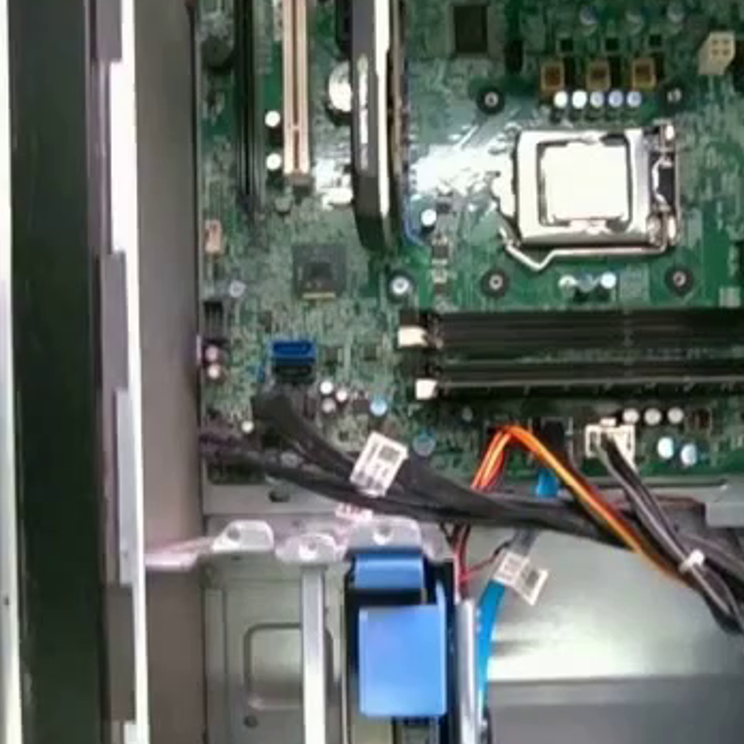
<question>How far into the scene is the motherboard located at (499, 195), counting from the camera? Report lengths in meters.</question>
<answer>0.343</answer>
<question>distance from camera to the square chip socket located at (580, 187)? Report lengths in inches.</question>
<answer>13.4</answer>
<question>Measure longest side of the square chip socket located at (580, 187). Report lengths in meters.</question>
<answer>0.073</answer>
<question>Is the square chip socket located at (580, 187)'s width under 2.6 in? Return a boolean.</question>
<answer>true</answer>
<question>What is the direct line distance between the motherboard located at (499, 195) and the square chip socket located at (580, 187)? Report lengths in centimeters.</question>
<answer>3.3</answer>
